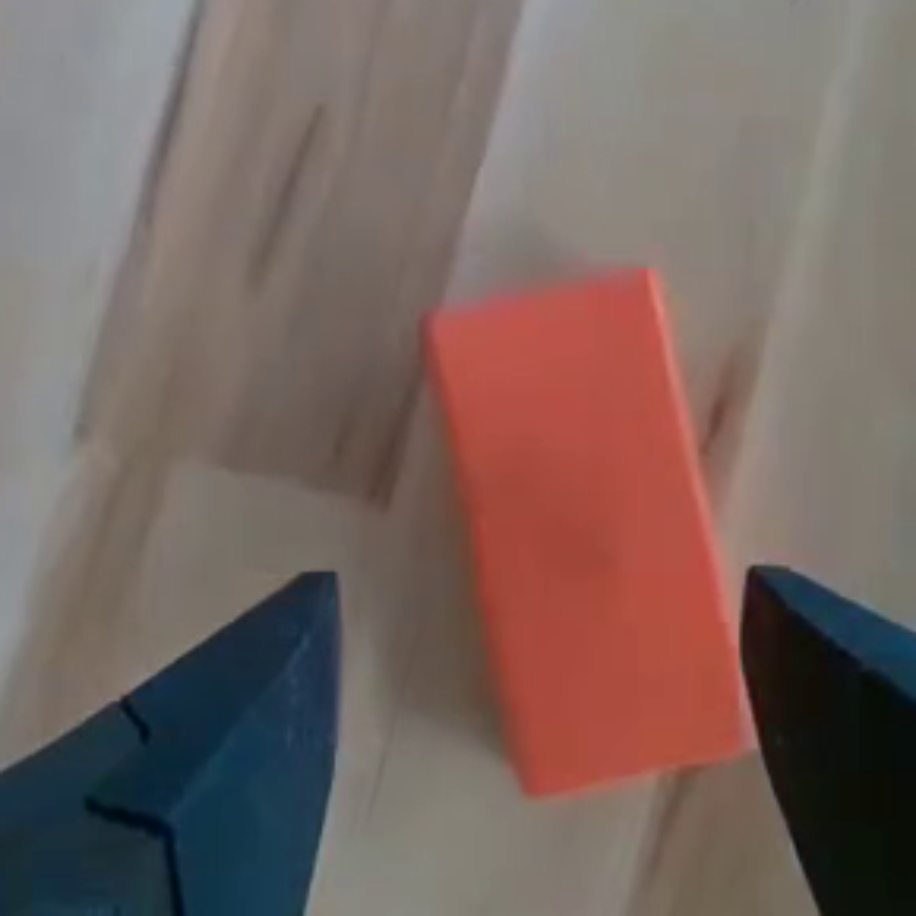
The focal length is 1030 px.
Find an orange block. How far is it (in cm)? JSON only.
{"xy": [573, 437], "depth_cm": 12.5}
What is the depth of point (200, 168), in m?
0.14
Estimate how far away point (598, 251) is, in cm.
14.3
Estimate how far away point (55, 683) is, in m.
0.14
